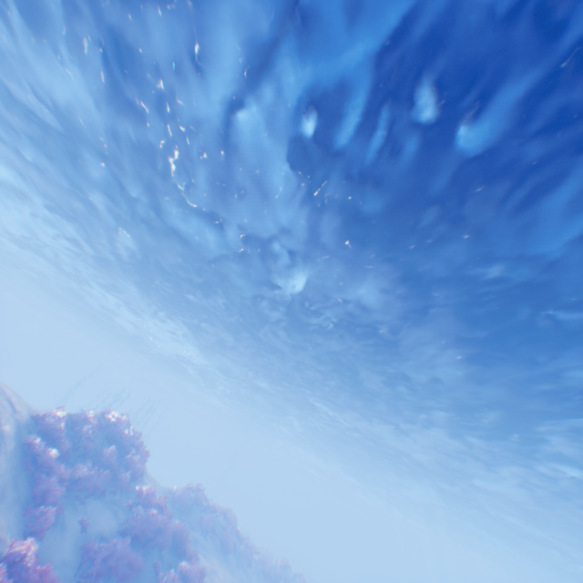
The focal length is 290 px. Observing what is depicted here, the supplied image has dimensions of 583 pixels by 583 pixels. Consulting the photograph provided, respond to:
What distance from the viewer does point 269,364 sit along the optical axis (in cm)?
2436

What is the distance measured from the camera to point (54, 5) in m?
8.83

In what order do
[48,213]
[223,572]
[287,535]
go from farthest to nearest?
[287,535] > [48,213] > [223,572]

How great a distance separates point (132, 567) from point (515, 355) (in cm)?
1612

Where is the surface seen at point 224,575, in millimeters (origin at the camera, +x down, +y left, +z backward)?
(14313, 3377, -14703)

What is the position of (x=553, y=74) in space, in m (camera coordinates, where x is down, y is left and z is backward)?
(-4.14, -4.99, -5.55)

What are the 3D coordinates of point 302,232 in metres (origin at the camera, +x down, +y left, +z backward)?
(-2.31, -0.45, -11.44)

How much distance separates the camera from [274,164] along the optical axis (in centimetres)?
967

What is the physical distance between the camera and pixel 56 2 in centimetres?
873

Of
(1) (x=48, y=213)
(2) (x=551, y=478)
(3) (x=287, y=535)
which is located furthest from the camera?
(3) (x=287, y=535)

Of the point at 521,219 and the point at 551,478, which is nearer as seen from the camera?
the point at 521,219

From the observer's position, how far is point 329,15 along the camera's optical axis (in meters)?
6.31

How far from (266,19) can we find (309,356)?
16923mm

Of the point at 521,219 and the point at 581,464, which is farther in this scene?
the point at 581,464

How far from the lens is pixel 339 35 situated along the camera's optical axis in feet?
21.3

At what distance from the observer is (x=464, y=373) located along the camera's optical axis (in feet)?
45.0

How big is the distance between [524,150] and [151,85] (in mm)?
10782

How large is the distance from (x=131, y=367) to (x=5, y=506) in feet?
201

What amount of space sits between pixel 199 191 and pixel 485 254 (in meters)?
10.7

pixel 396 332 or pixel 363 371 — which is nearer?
pixel 396 332

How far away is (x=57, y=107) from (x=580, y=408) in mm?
25079

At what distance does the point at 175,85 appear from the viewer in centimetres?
908

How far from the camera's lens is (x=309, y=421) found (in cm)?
3241
